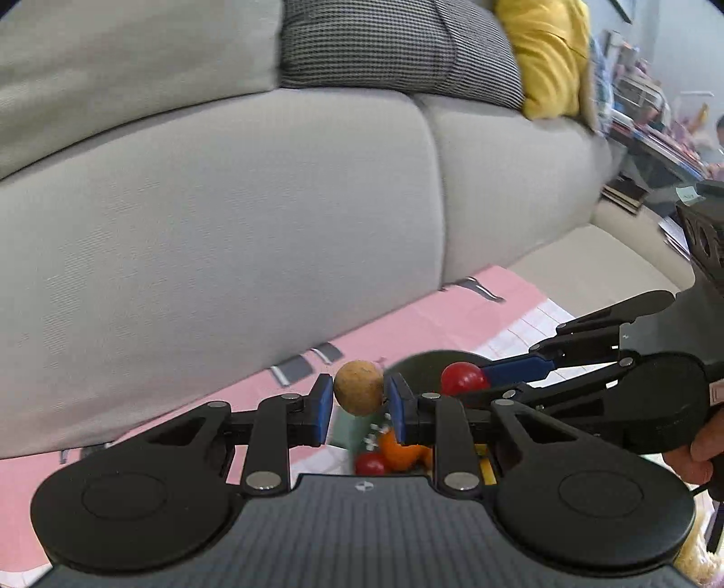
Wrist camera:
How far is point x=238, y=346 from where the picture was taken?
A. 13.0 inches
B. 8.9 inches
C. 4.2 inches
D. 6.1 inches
A
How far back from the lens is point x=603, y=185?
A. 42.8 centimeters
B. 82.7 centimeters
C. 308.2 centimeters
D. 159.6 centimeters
B
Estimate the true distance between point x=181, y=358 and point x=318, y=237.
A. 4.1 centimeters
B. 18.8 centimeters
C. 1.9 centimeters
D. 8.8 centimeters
B
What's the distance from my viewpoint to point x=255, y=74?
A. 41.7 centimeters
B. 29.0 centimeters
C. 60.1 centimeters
B
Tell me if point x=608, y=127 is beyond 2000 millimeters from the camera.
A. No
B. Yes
A
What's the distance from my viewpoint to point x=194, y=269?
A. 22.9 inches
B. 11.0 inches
B
